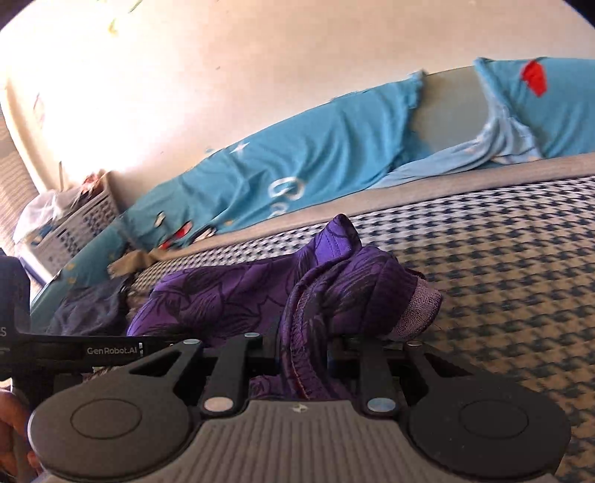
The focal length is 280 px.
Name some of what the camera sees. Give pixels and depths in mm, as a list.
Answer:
- cream wall (122, 111): 614 mm

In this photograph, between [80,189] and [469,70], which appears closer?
[469,70]

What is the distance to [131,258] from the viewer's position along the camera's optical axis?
702 mm

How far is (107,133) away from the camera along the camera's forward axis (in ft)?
2.233

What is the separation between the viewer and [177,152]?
0.653 m

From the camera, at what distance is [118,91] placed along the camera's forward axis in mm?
573

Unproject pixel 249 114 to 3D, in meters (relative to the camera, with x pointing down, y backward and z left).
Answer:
(-0.308, -0.530, 0.105)

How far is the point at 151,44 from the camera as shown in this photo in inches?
18.18

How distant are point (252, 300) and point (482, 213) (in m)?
0.280

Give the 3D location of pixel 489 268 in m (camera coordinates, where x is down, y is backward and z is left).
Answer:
(0.009, -0.222, -0.184)

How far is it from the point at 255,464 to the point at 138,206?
0.851 meters

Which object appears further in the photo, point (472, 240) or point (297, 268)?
point (472, 240)

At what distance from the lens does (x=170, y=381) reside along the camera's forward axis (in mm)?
62

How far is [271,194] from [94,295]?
0.426 metres

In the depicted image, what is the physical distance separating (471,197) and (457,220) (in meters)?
0.058

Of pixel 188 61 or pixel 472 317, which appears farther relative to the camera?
pixel 188 61

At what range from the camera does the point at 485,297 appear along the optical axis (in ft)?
0.671

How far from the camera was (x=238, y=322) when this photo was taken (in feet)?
0.653
